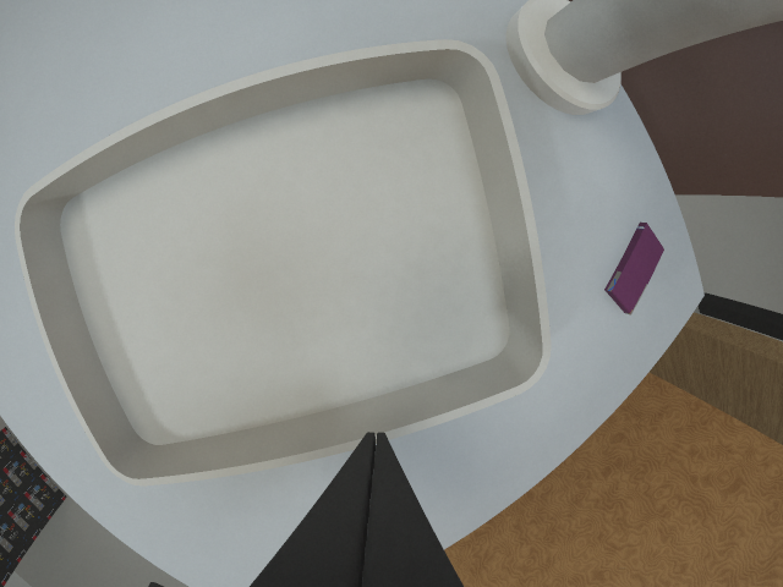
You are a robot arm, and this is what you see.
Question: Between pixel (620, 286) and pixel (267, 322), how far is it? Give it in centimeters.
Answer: 24 cm.

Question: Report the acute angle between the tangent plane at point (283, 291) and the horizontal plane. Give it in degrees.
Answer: 0 degrees.

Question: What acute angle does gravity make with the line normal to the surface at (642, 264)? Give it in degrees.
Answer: 0 degrees.

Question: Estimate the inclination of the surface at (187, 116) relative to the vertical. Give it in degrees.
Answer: 1 degree.

